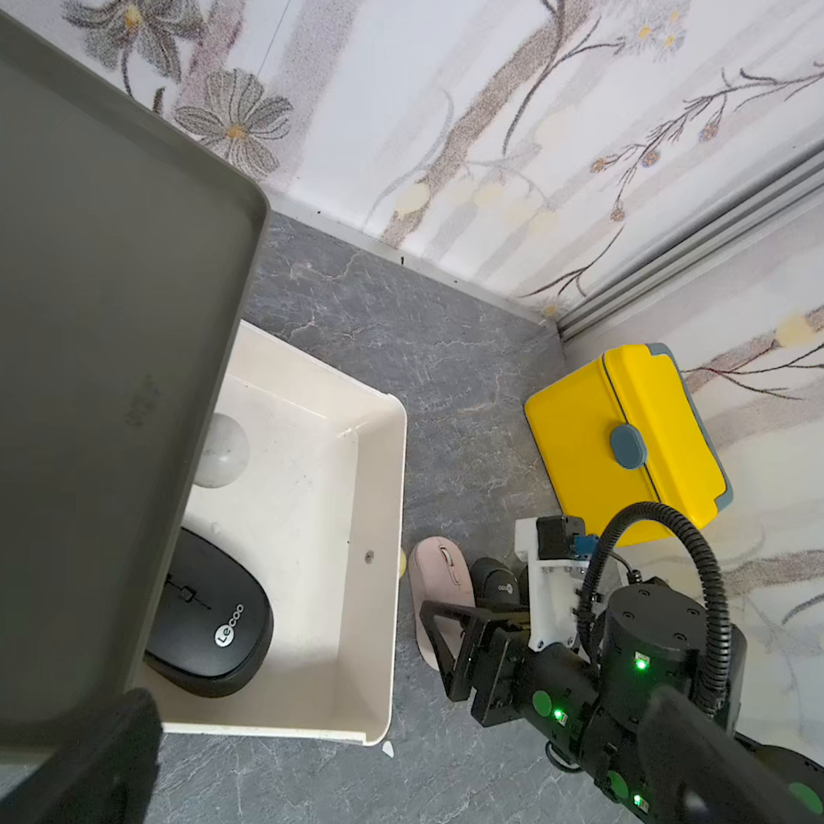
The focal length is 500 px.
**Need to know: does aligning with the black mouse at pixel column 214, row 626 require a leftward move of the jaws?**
Yes.

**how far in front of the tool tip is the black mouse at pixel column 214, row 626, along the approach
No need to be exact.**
0.11 metres.

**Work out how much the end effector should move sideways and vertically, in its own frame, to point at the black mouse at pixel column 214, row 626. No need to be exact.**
Left by 0.09 metres, down by 0.10 metres.

